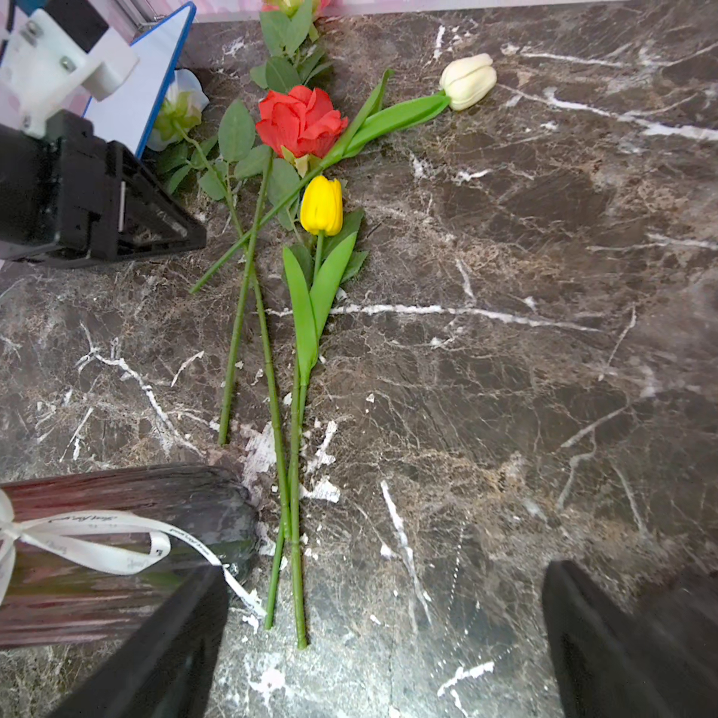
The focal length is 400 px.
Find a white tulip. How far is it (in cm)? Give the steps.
Position in the image: (467, 83)
Opposite edges: (445, 92), (493, 68)
Apparent size = √((493 − 445)² + (92 − 68)²) = 54 px
Physical size ≈ 4.3 cm
Distance from the camera = focal length × physical size ÷ apparent size = 400 × 4.3 ÷ 54 = 31.9 cm
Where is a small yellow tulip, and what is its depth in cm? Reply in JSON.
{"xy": [319, 215], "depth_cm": 33.2}
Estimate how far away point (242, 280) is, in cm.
36.5
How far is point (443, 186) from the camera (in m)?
0.341
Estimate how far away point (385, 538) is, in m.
0.272
